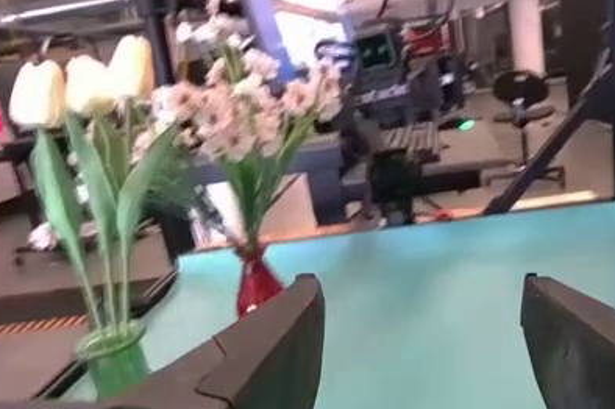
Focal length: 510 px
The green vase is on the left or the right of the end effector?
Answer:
left
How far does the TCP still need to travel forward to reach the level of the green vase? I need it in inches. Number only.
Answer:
7.6
